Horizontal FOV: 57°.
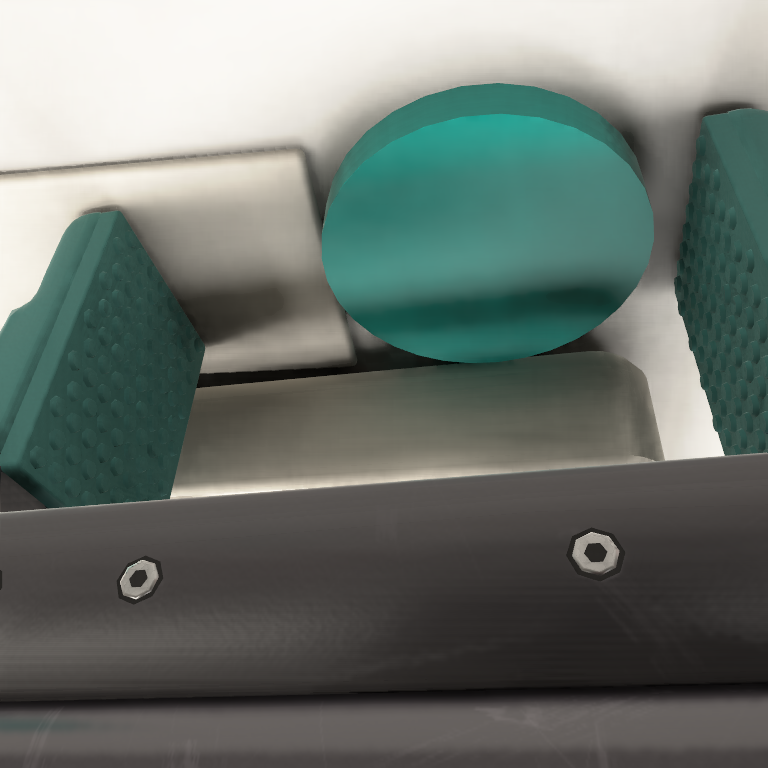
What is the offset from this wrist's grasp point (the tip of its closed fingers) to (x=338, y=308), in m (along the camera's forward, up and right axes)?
(0.012, -0.009, -0.014)

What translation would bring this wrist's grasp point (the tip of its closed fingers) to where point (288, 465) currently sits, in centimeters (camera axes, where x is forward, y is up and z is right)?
(1.0, -4.0, -2.3)

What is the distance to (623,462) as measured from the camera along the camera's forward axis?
12.6 centimetres

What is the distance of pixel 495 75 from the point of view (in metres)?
0.104

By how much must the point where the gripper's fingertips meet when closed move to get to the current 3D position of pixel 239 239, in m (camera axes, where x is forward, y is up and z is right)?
(-0.001, 0.002, -0.031)

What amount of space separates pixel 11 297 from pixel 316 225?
2.62 inches

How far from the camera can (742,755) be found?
0.164ft

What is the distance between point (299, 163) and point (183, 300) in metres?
0.042

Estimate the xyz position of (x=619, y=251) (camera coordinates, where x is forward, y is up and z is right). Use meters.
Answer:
(0.119, 0.022, 0.040)

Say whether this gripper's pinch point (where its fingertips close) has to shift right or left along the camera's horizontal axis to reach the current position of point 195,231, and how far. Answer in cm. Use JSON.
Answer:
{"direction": "left", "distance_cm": 3.8}

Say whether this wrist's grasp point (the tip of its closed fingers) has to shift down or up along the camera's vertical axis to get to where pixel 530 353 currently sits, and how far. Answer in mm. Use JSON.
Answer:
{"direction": "down", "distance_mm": 18}

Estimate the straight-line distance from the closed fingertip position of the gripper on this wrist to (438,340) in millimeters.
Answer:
20

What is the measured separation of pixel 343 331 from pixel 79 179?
0.056 metres

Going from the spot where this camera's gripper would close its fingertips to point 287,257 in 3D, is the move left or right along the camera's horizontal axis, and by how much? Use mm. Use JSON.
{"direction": "left", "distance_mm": 22}

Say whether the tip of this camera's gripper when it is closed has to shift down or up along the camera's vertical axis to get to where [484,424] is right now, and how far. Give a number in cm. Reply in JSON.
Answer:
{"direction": "down", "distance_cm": 3.2}

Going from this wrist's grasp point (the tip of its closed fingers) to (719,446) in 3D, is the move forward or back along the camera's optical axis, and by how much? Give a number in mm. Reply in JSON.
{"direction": "forward", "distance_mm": 50}

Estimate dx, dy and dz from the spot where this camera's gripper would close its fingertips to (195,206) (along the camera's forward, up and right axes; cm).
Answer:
(-0.7, 0.6, -3.7)

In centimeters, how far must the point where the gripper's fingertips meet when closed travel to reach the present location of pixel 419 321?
1.4

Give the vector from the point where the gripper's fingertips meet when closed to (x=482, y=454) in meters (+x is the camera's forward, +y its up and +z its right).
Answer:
(0.002, -0.037, 0.014)

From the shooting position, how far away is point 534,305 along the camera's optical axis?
0.130 metres
